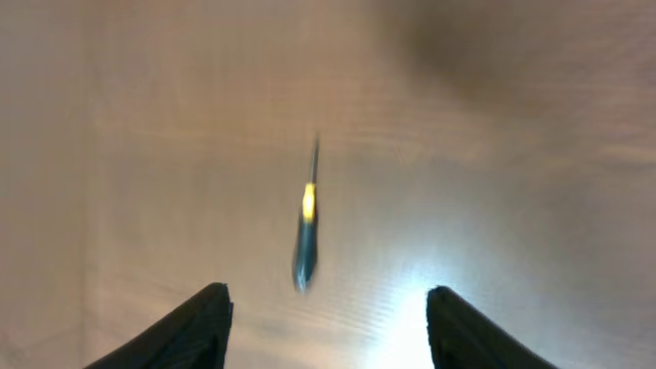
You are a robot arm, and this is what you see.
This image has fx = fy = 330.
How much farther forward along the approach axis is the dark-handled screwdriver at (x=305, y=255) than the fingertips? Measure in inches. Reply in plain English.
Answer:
The gripper's remaining advance to be level with the dark-handled screwdriver at (x=305, y=255) is 7.6 in.
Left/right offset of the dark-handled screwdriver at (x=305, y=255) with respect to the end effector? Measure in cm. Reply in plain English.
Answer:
The lateral move that lines the hand up with the dark-handled screwdriver at (x=305, y=255) is 2.3 cm to the left.
